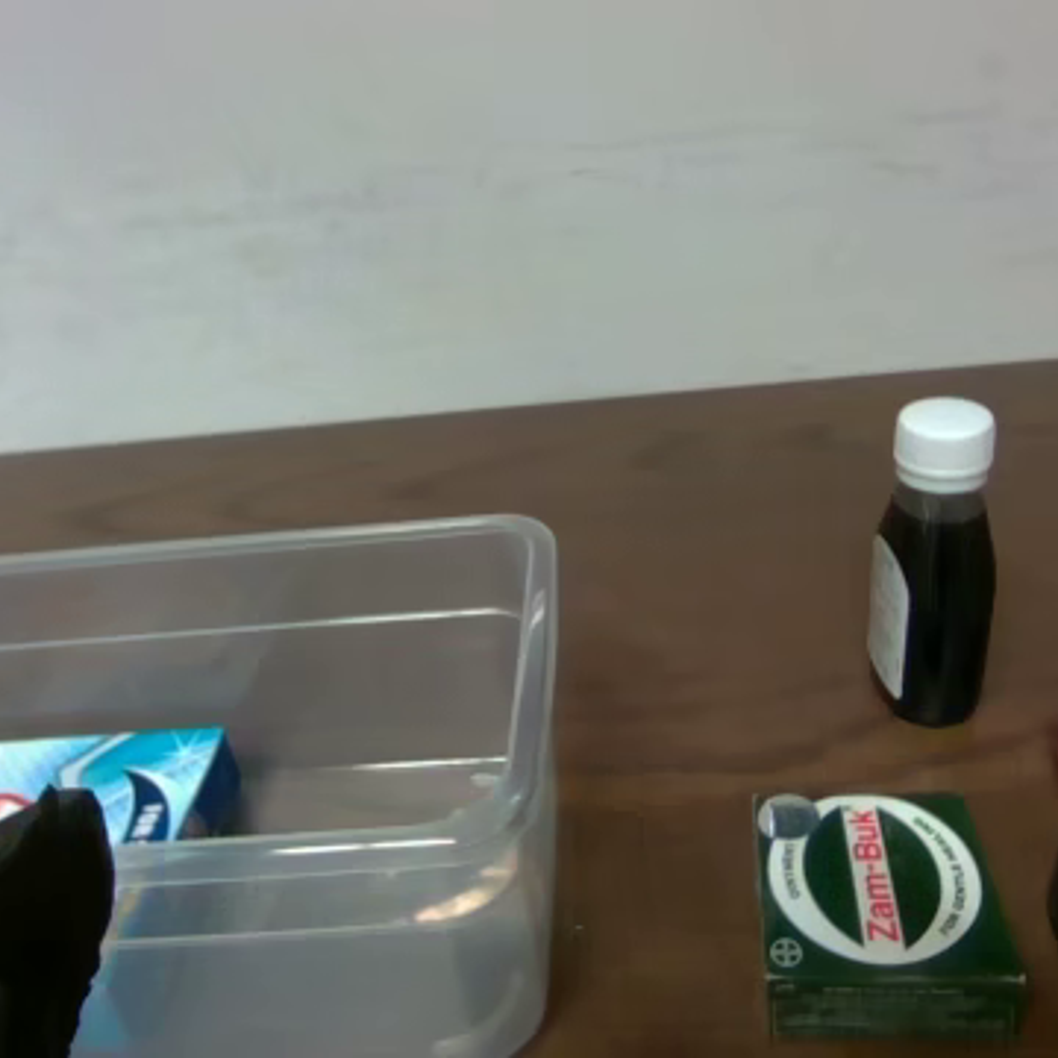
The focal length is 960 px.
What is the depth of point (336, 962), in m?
0.211
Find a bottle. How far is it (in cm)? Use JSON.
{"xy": [930, 583], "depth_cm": 31.0}
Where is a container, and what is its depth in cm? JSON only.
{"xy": [330, 936], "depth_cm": 20.4}
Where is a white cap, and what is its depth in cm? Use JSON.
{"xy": [944, 424], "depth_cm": 28.9}
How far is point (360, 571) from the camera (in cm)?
30.5
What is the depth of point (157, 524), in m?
0.533
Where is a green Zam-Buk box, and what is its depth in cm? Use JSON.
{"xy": [891, 959], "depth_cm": 23.7}
